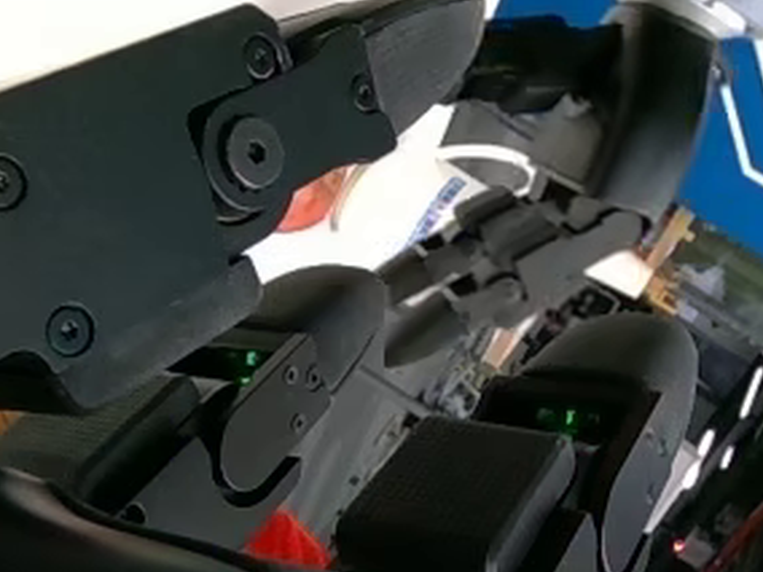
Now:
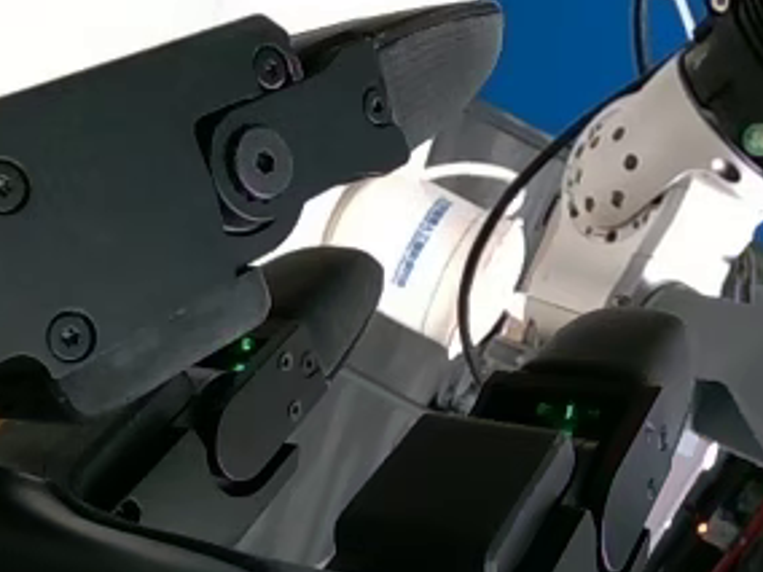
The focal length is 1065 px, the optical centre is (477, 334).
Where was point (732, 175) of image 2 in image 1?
moved
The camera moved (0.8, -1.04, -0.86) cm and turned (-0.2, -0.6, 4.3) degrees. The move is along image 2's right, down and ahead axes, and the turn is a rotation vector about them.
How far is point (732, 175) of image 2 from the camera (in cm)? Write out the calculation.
Match in image 1: it moved, so can't triangulate
Depth ≈ 37.0 cm
